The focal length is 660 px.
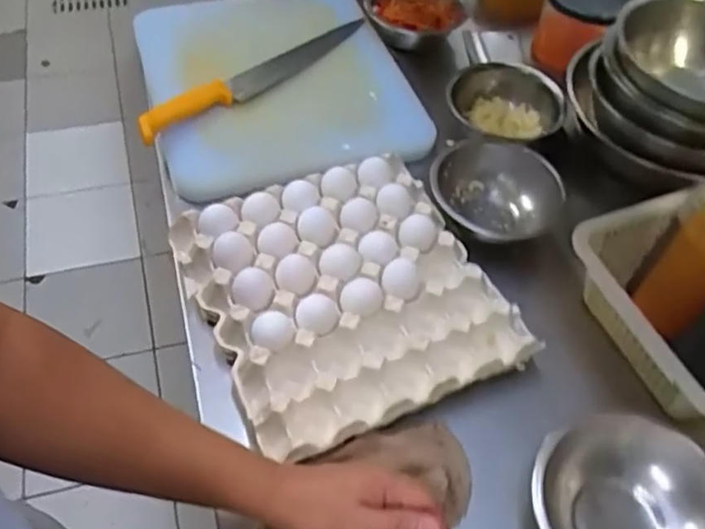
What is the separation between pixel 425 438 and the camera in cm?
60.9

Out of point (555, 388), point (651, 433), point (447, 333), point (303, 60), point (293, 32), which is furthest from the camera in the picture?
point (293, 32)

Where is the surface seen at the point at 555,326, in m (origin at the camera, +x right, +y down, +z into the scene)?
(0.234, 0.071, 0.761)

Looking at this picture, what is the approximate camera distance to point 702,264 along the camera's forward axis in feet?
1.98

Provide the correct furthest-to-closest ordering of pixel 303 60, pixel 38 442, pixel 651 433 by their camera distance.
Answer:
pixel 303 60
pixel 651 433
pixel 38 442

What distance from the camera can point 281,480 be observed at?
0.49 meters

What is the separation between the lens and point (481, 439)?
64.5 centimetres

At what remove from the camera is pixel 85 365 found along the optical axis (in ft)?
1.52

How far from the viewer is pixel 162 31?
3.696 ft

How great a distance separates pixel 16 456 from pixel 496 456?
417 millimetres

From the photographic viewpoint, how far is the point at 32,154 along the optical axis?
239.7 centimetres

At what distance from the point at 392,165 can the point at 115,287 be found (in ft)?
4.80

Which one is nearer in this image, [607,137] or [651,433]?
[651,433]

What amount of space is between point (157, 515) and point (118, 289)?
848 millimetres

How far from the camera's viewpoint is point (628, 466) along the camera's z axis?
23.63 inches

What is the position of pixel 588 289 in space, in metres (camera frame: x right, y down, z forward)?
(0.243, 0.025, 0.682)

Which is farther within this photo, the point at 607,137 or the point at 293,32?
the point at 293,32

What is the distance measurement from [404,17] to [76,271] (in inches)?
57.87

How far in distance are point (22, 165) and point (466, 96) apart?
75.14 inches

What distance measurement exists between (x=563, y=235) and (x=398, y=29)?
19.07 inches

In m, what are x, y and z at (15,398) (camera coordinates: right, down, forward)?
(-0.226, 0.090, 0.436)

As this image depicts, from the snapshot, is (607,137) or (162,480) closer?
(162,480)

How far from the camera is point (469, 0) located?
1.39 m
